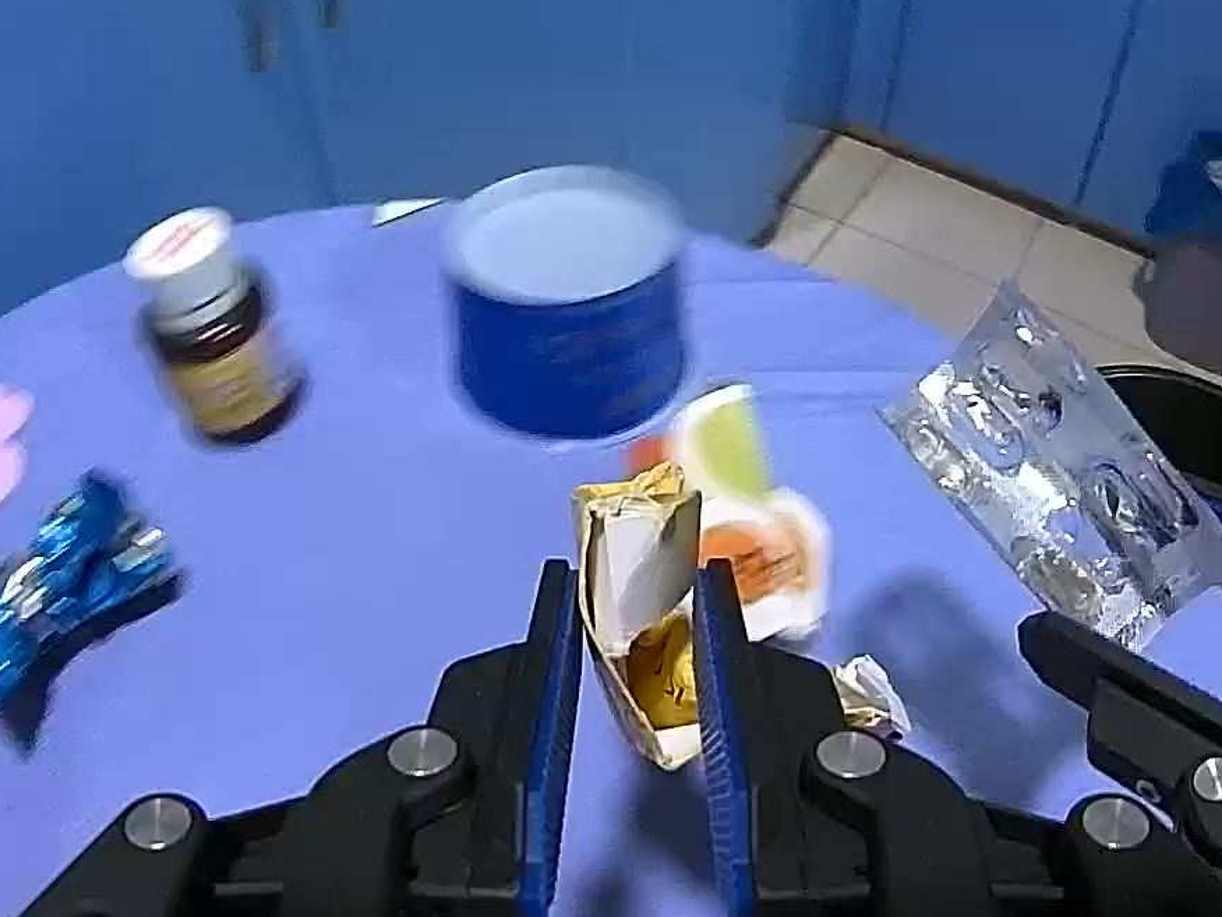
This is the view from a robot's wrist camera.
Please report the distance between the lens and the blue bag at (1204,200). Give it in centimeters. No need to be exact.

99 cm

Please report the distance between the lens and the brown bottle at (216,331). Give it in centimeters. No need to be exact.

23 cm

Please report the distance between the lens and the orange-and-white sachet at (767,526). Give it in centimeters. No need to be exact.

20 cm

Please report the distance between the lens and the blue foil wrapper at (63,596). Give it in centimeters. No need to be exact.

19 cm

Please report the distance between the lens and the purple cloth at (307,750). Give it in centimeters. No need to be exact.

19 cm

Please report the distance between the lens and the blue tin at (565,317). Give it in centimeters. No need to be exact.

23 cm

